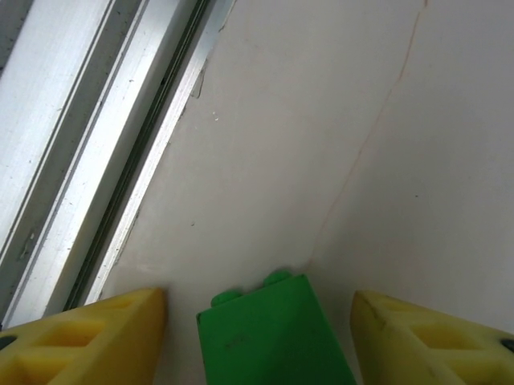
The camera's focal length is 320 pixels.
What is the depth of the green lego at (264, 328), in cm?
7.9
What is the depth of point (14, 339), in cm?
6.3
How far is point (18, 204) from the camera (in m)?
0.09
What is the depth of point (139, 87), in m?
0.09
